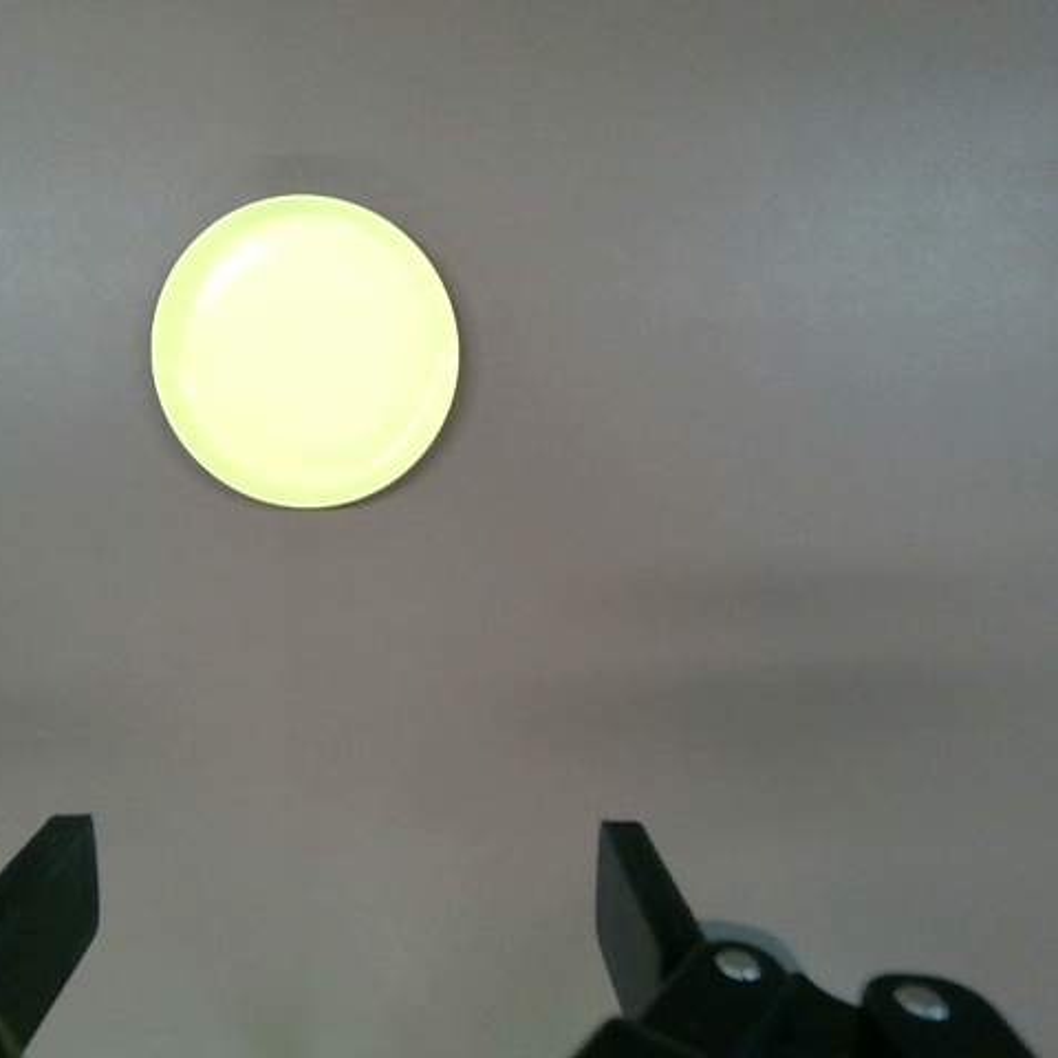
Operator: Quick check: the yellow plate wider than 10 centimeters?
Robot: yep
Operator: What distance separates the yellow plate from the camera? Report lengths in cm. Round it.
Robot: about 52 centimeters
